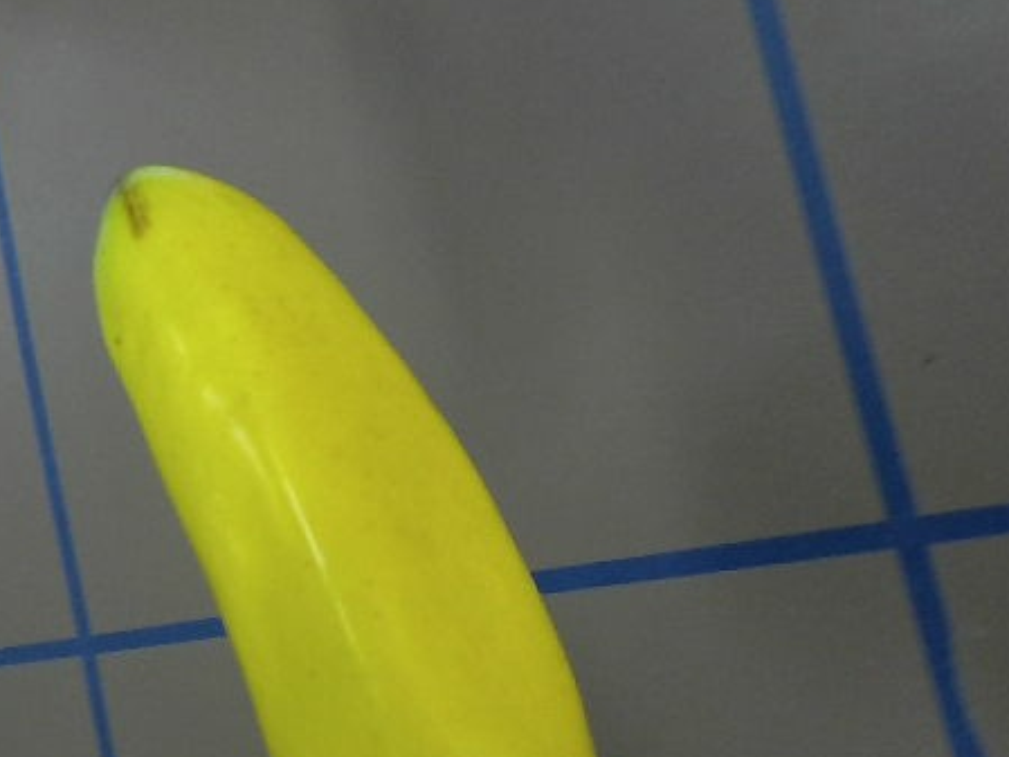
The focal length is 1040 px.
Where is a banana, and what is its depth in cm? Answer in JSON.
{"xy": [380, 603], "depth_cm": 13.5}
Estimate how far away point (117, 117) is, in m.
0.53
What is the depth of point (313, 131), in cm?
47.2
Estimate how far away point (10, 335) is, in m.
0.57
